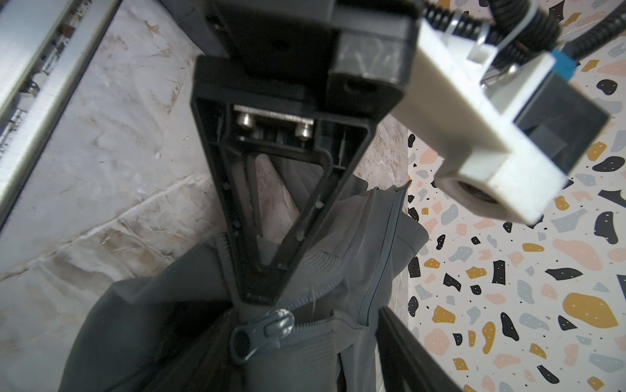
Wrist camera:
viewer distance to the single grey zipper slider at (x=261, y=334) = 8.7 centimetres.
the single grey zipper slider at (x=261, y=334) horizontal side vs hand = Left.
